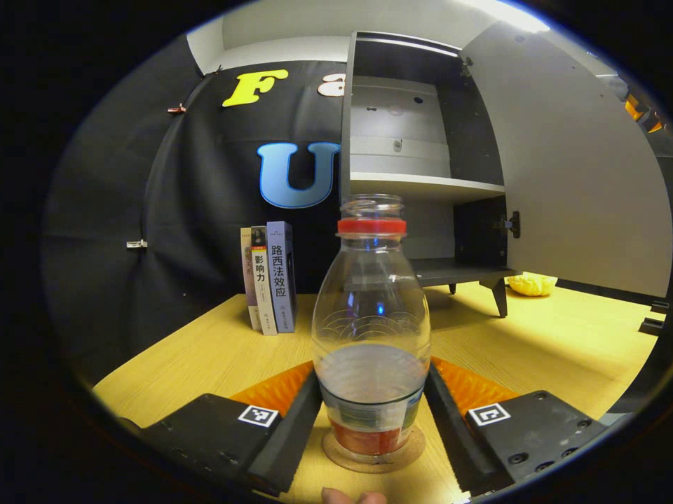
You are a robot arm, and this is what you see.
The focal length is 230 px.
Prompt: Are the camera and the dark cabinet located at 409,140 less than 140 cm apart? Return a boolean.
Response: True

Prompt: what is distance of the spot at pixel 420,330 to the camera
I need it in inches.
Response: 3.6 in from the camera.

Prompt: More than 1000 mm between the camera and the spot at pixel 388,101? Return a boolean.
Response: False

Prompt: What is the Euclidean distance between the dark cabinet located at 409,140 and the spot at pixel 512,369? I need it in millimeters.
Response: That's roughly 773 mm.

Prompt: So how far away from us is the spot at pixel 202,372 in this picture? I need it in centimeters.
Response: 27.1 cm or so.

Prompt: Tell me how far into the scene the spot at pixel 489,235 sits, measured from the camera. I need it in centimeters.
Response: Maybe 45.9 cm.

